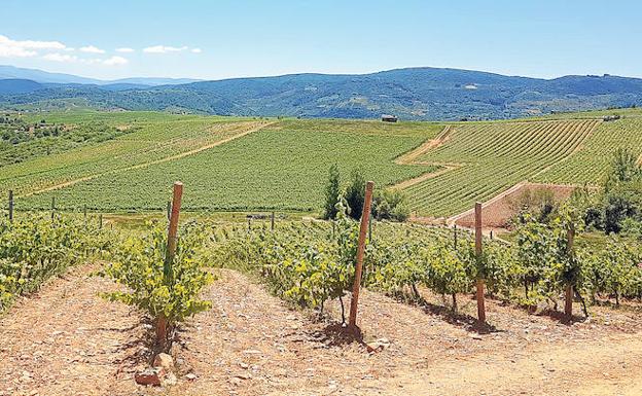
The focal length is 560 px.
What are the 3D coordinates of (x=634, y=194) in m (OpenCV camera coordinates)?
(31.76, -0.31, 56.44)

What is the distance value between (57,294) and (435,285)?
334 inches

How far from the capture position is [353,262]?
10.9 m

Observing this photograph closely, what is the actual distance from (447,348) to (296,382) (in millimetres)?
3180

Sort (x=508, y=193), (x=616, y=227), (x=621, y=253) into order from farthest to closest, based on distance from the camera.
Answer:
(x=508, y=193) → (x=616, y=227) → (x=621, y=253)

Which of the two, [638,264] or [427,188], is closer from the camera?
[638,264]

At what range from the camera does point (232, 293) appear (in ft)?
44.6

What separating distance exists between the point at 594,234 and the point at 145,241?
53460mm

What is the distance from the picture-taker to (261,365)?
856 centimetres

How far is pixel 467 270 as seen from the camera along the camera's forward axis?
12.2 meters

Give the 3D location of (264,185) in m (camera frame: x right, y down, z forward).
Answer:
(-7.74, -1.70, 76.88)

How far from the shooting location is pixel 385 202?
60.6 m

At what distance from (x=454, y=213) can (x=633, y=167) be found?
28.6m

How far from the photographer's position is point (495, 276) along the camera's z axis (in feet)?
42.7

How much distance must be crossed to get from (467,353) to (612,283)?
8251mm

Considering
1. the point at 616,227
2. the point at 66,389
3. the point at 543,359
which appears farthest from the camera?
the point at 616,227

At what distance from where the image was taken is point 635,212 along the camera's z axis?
55375 millimetres

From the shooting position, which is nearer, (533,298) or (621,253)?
(533,298)

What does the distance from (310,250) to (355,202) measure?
53.1 meters

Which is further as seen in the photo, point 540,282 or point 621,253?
point 621,253

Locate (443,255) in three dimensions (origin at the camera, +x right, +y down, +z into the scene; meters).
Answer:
(2.96, 1.39, 13.39)

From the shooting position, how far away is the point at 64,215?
53.1ft

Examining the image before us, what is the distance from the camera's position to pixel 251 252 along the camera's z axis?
1941 centimetres
